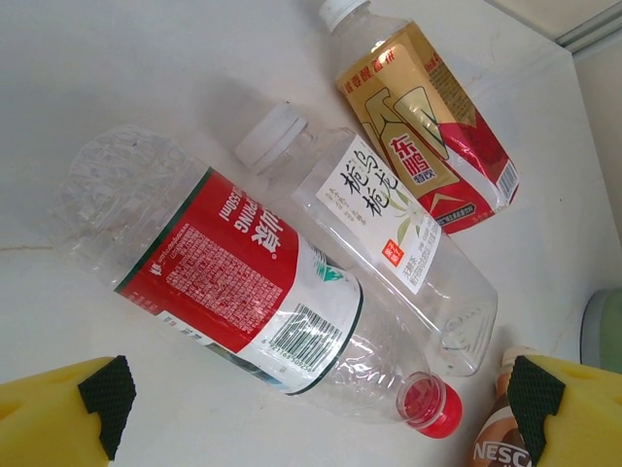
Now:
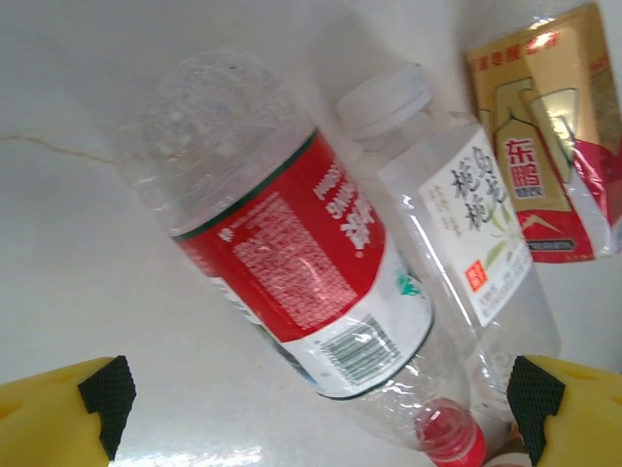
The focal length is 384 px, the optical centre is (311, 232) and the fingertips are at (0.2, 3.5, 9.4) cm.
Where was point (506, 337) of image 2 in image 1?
[444, 299]
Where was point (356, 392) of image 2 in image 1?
[314, 378]
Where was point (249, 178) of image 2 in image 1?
[161, 219]
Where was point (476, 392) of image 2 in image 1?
[435, 355]
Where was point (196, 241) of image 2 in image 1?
[134, 284]
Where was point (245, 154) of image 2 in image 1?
[152, 201]
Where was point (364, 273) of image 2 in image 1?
[284, 270]
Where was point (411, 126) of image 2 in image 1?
[297, 149]
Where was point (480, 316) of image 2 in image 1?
[409, 286]
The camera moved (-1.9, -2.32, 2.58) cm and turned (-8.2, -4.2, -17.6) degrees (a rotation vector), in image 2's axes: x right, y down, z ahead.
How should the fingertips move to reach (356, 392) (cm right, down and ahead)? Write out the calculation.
In image 1: (314, 378)
Lens distortion: small
With the camera's turn undone = (314, 378) rotated by (8.2, 4.2, 17.6) degrees = (307, 317)
Disparity in y = 317 − 392 = -75 px
Pixels from centre = 317 − 232 = 85 px
Depth = (focal length × move down − pixels from centre × move ahead) ÷ disparity = (384 × (-2.32) − 85 × 2.58) ÷ (-75) = (-890.88 − 219.3) ÷ (-75) = -1110.18 ÷ (-75) = 14.8 cm
Right of the camera = (x − centre x) × depth ÷ focal length = (356 − 311) × 14.8 ÷ 384 = 1.7 cm
Down from the camera = (y − centre y) × depth ÷ focal length = (392 − 232) × 14.8 ÷ 384 = 6.2 cm
Offset = (right, down, depth) − fingertips = (1.7, 6.2, 14.8) − (0.2, 3.5, 9.4) = (1.5, 2.7, 5.4) cm
If I closed now, would that point be between the fingertips? no
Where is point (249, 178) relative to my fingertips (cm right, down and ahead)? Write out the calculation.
In image 1: (161, 219)
Lens distortion: small
With the camera's turn undone = (161, 219) rotated by (8.2, 4.2, 17.6) degrees = (208, 124)
Disparity in y = 124 − 178 = -54 px
Pixels from centre = 124 − 232 = -108 px
Depth = (focal length × move down − pixels from centre × move ahead) ÷ disparity = (384 × (-2.32) − (-108) × 2.58) ÷ (-54) = (-890.88 − (-278.64)) ÷ (-54) = -612.24 ÷ (-54) = 11.3 cm
Right of the camera = (x − centre x) × depth ÷ focal length = (249 − 311) × 11.3 ÷ 384 = -1.8 cm
Down from the camera = (y − centre y) × depth ÷ focal length = (178 − 232) × 11.3 ÷ 384 = -1.6 cm
Offset = (right, down, depth) − fingertips = (-1.8, -1.6, 11.3) − (0.2, 3.5, 9.4) = (-2.0, -5.1, 1.9) cm
If I closed now, would that point be between the fingertips? no
